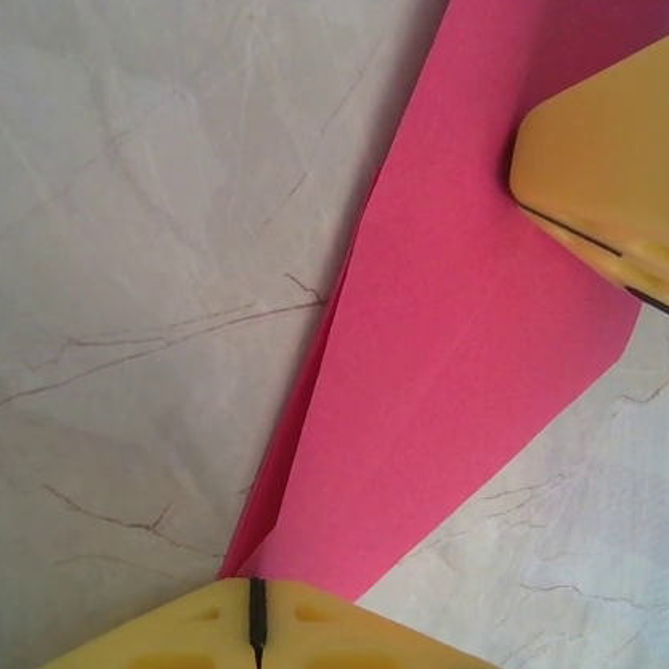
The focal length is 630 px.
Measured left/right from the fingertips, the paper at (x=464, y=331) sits 0.037 m to the right.
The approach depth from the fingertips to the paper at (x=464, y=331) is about 0.037 m.
